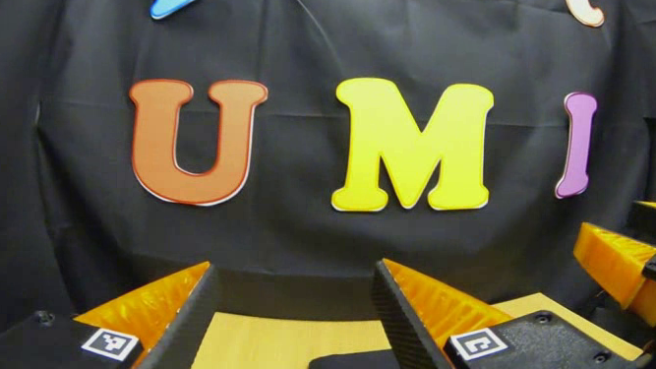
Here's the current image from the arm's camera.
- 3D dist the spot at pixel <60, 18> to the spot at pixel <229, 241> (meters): 0.81
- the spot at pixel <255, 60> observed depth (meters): 0.61
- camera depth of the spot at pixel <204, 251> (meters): 0.64
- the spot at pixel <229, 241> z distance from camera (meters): 0.64
